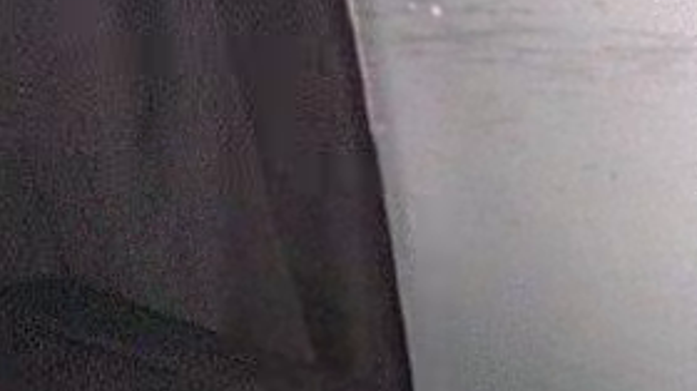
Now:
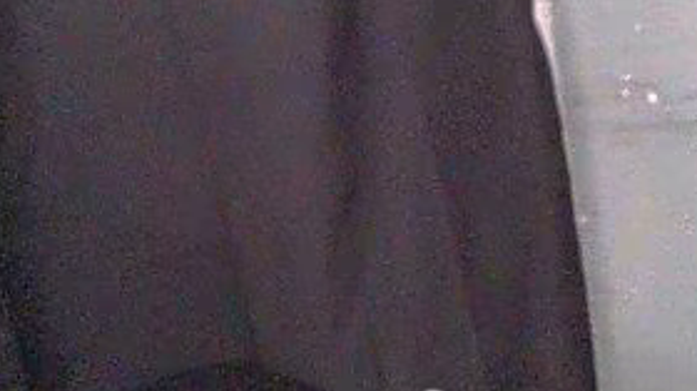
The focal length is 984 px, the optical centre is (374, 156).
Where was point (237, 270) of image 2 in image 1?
[41, 189]
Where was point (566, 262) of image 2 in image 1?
[362, 169]
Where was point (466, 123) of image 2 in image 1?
[263, 38]
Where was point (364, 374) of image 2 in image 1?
[175, 283]
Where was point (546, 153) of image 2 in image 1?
[340, 65]
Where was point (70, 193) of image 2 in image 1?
out of view
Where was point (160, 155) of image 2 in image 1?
out of view
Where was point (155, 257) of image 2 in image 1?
out of view
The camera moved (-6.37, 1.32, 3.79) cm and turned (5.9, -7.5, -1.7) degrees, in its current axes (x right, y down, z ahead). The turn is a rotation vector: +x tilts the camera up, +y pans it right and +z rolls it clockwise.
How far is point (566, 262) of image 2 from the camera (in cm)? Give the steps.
Match in image 1: (362, 169)
Lens distortion: small
Without the rotation = (362, 169) rotated by (-5.9, 7.5, 1.7) degrees = (490, 273)
Disparity in x = 490 - 566 = -76 px
Pixels from centre = 490 - 374 = 116 px
Depth = (focal length * move right - pixels from centre * move ahead) / disparity = (984 * (-6.37) - 116 * 3.79) / (-76) = (-6268.08 - 439.64) / (-76) = -6707.72 / (-76) = 88.3 cm
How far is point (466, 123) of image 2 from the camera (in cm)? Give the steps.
Match in image 1: (263, 38)
Lens distortion: small
Without the rotation = (263, 38) rotated by (-5.9, 7.5, 1.7) degrees = (395, 139)
Disparity in x = 395 - 466 = -71 px
Pixels from centre = 395 - 374 = 21 px
Depth = (focal length * move right - pixels from centre * move ahead) / disparity = (984 * (-6.37) - 21 * 3.79) / (-71) = (-6268.08 - 79.59) / (-71) = -6347.67 / (-71) = 89.4 cm
